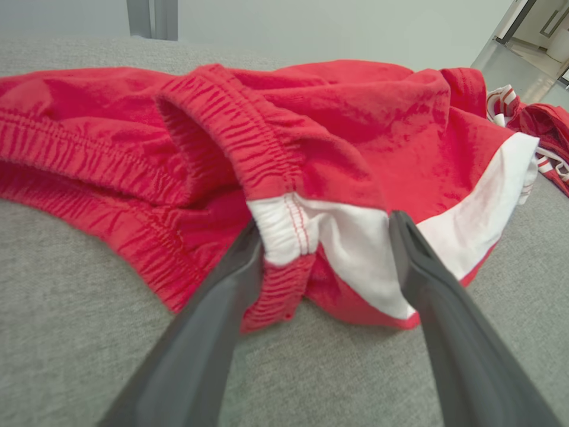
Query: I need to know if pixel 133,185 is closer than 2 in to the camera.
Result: no
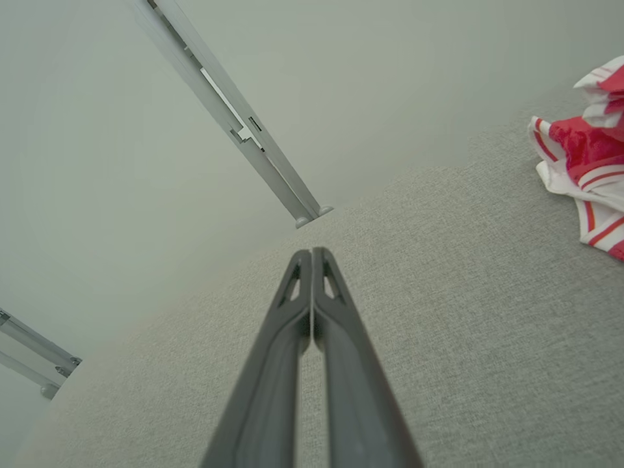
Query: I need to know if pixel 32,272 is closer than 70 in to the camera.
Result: yes
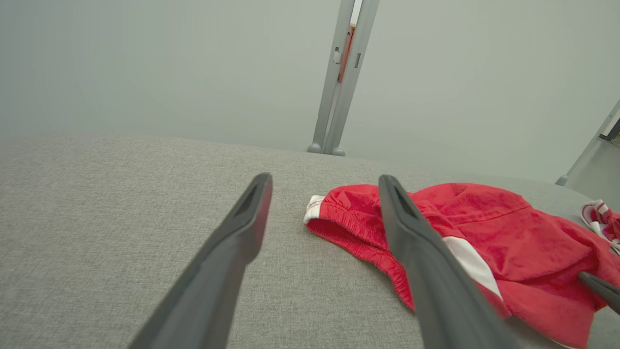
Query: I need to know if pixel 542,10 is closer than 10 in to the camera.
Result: no
